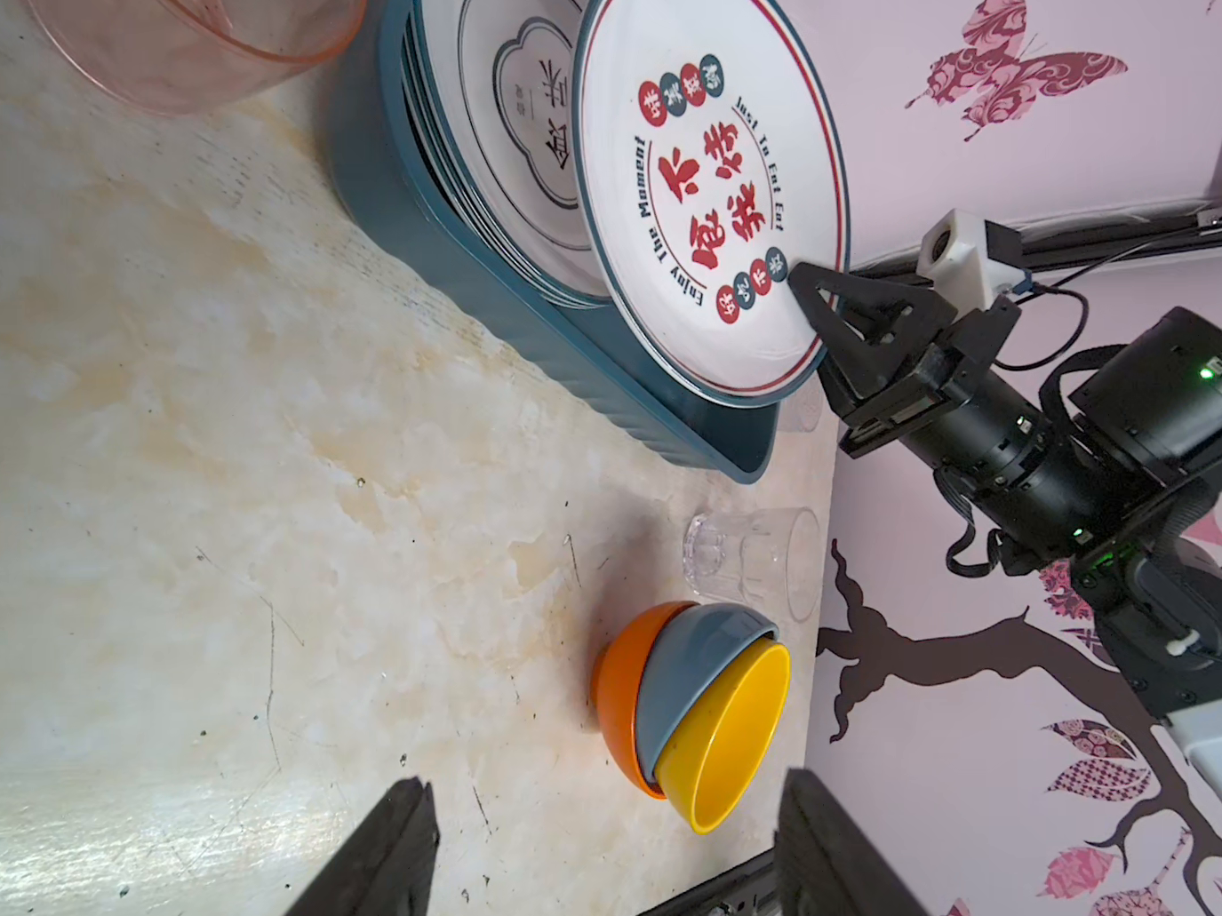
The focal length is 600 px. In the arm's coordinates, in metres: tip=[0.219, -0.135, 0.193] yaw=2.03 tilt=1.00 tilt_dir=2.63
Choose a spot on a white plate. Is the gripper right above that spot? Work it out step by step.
White plate: at (712, 175)
Where the gripper would land: (172, 640)
Gap right in the image ≈ 0.196 m
Gap up in the image ≈ 0.198 m
Image right, in the arm's axes = (cos(yaw), sin(yaw)) = (cos(2.03), sin(2.03)) = (-0.443, 0.896)
Image up, in the arm's axes = (-sin(yaw), cos(yaw)) = (-0.896, -0.443)
Move = gap right × image right + gap up × image up = 0.196 × (-0.443, 0.896) + 0.198 × (-0.896, -0.443) = (-0.264, 0.088) m
New position = tip + move = (0.219, -0.135) + (-0.264, 0.088) = (-0.045, -0.047) m
Length of the move = √((-0.264)² + 0.088²) = 0.278 m
Lined up (within 0.02 m)? 0.278 ≥ 0.02, so no
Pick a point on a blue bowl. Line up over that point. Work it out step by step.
Blue bowl: at (712, 631)
Where the gripper would land: (172, 640)
Gap right in the image ≈ 0.239 m
Gap up in the image ≈ -0.027 m
Image right, in the arm's axes = (cos(yaw), sin(yaw)) = (cos(2.03), sin(2.03)) = (-0.443, 0.896)
Image up, in the arm's axes = (-sin(yaw), cos(yaw)) = (-0.896, -0.443)
Move = gap right × image right + gap up × image up = 0.239 × (-0.443, 0.896) + (-0.027) × (-0.896, -0.443) = (-0.082, 0.226) m
New position = tip + move = (0.219, -0.135) + (-0.082, 0.226) = (0.137, 0.091) m
Length of the move = √((-0.082)² + 0.226²) = 0.240 m
Lined up before moving (within 0.02 m)? 0.240 ≥ 0.02, so no
